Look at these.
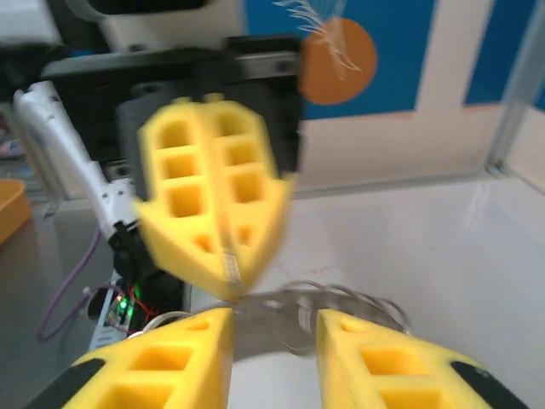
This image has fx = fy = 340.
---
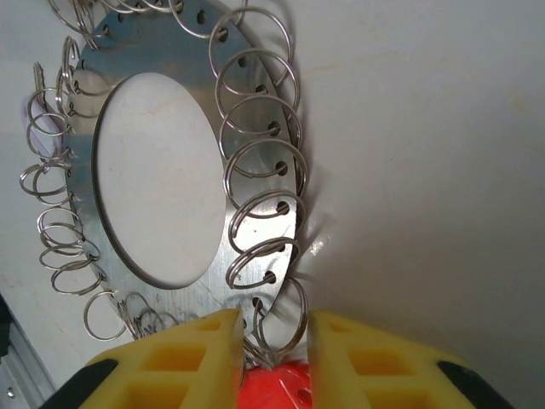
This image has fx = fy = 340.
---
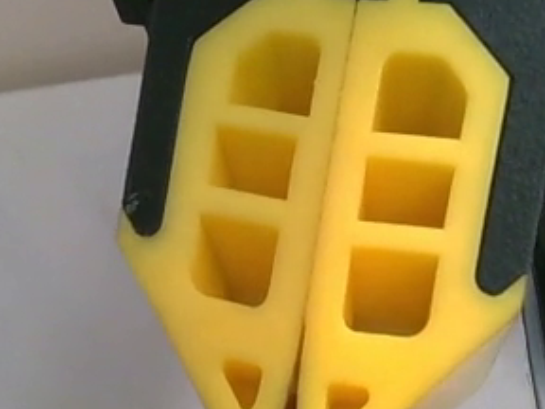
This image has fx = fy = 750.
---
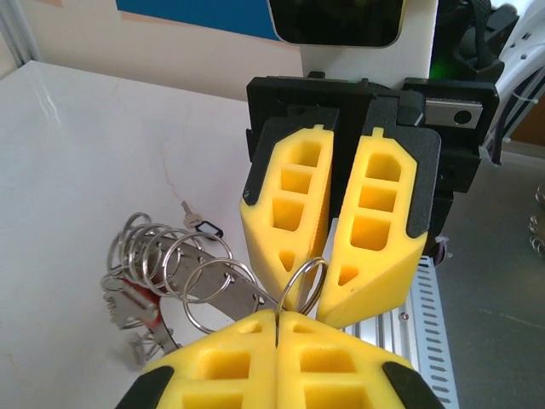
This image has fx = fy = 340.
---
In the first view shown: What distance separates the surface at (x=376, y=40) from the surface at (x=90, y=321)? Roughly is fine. 27 in
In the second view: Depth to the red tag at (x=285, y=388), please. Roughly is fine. 4 in
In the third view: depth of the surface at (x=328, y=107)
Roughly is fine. 4 in
